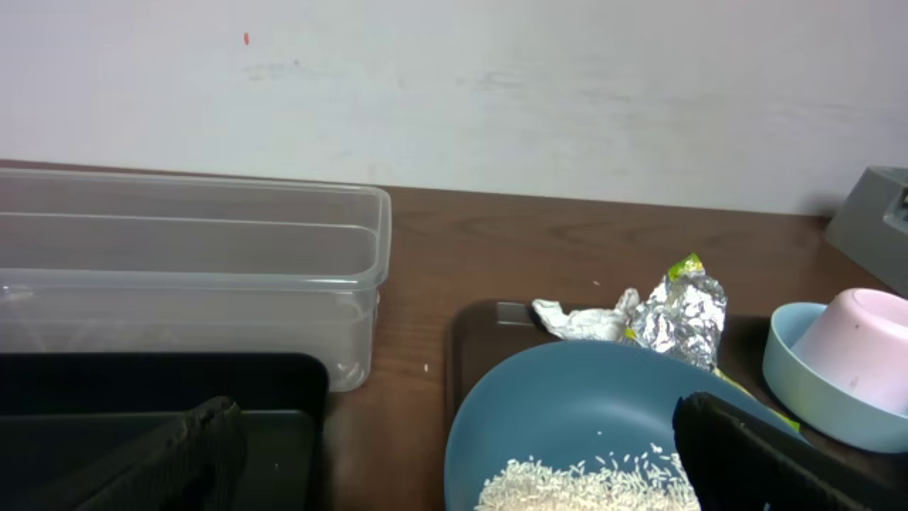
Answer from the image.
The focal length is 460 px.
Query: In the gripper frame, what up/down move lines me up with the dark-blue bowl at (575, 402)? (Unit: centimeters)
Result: Down by 14.4 cm
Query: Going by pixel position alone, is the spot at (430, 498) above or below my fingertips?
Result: Below
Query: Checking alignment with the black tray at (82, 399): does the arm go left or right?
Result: Left
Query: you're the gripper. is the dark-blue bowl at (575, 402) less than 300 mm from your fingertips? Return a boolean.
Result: True
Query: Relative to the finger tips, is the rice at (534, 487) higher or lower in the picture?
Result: Lower
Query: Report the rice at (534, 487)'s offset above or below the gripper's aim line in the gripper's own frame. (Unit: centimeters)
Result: Down by 15.4 cm
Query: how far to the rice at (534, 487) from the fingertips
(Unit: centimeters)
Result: 19.0 cm
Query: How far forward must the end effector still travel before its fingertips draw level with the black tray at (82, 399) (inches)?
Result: 5.2 in
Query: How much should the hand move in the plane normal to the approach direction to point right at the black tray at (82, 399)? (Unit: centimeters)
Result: Left by 22.1 cm, down by 12.2 cm
